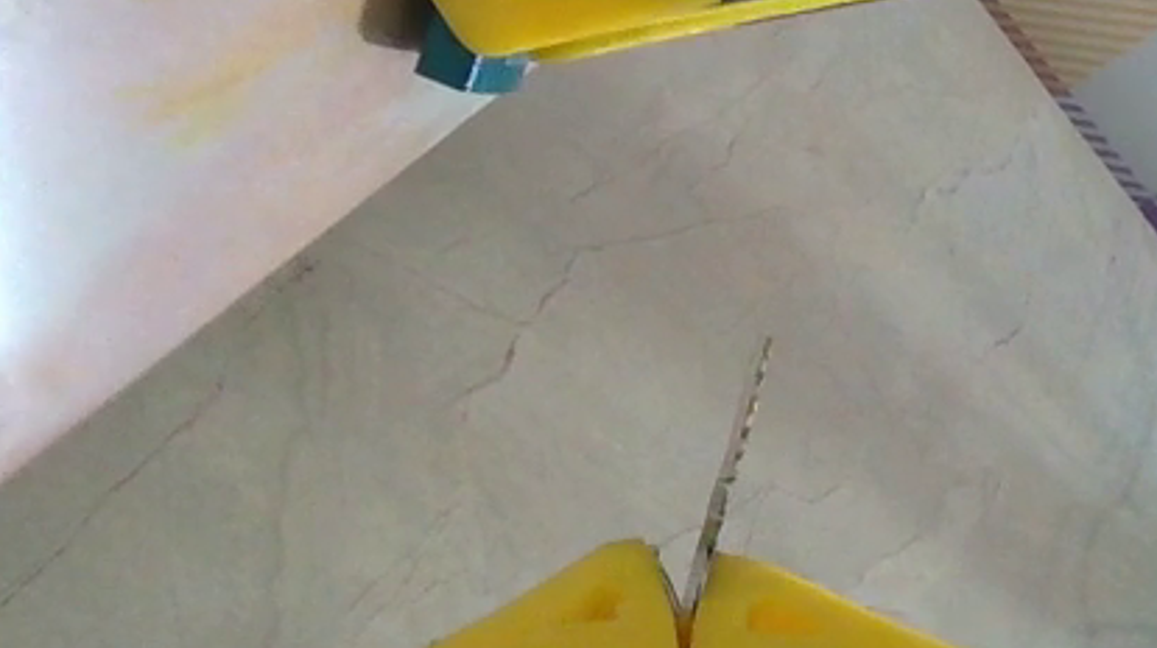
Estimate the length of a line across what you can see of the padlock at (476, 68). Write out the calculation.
Physical size ≈ 1.3 cm
Endpoints: (423, 41), (515, 89)
Apparent size = √((515 - 423)² + (89 - 41)²) = 104 px
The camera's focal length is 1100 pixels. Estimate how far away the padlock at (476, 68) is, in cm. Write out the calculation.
Distance = focal length · physical size / apparent size = 1100 · 1.3 / 104 = 13.8 cm
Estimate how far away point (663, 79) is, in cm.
38.0
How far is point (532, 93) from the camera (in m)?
0.330
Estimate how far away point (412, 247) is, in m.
0.270
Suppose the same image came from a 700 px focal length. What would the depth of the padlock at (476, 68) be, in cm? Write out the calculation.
Distance = focal length · physical size / apparent size = 700 · 1.3 / 104 = 8.8 cm
